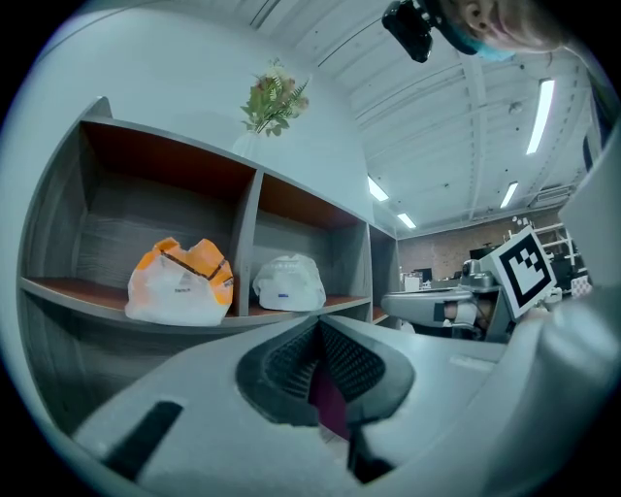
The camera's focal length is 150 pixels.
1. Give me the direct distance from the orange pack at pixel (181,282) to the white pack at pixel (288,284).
13.2 centimeters.
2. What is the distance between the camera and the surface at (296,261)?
21.8 centimeters.
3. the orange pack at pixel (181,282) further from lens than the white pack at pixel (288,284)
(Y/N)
N.
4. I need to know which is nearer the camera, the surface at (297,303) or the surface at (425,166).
The surface at (297,303).
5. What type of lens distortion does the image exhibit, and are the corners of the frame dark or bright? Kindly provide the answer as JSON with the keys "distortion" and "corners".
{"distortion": "fisheye", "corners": "dark"}
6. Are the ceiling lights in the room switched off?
No, they are lit.
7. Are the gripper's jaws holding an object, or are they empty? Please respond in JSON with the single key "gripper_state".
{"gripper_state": "empty"}
